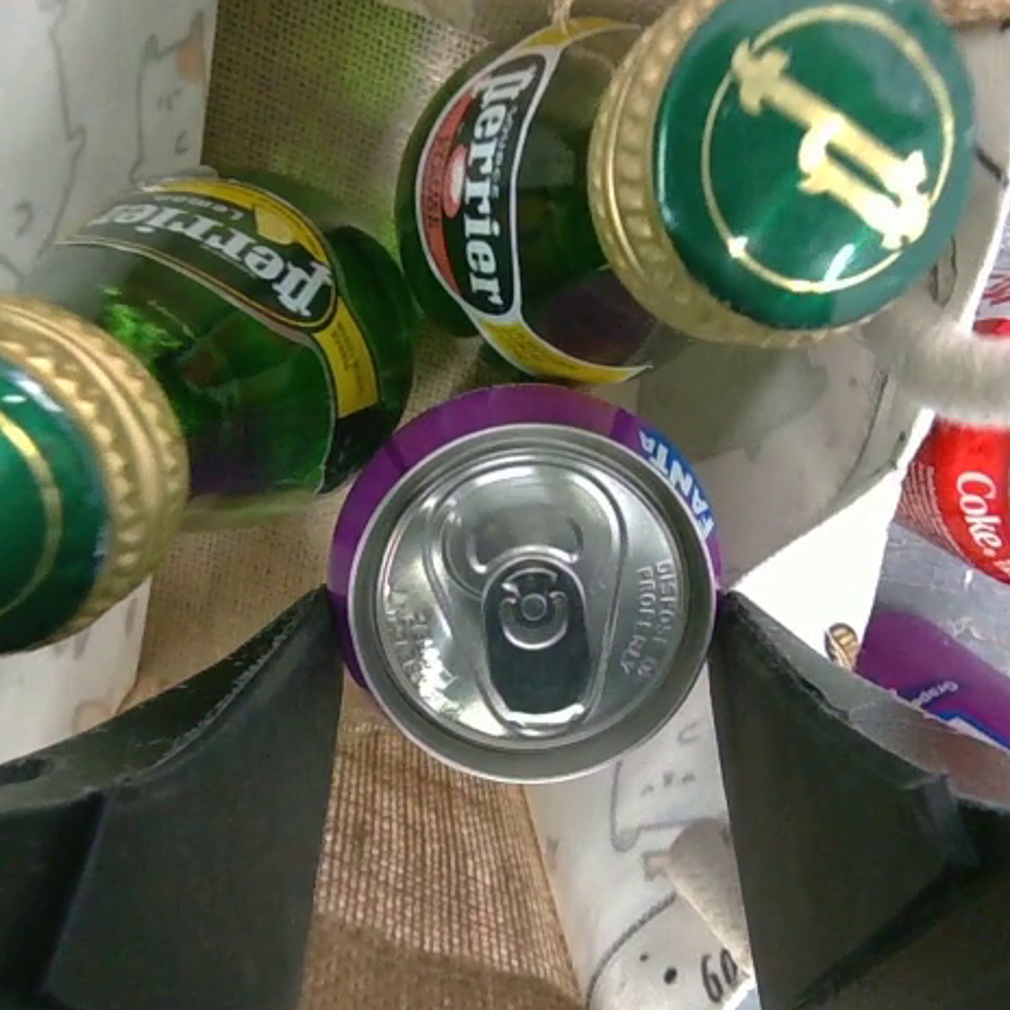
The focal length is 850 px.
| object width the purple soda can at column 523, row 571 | 60 millimetres |
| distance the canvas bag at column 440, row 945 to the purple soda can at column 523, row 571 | 77 millimetres |
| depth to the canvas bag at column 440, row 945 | 154 millimetres |
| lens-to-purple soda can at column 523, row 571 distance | 125 millimetres |
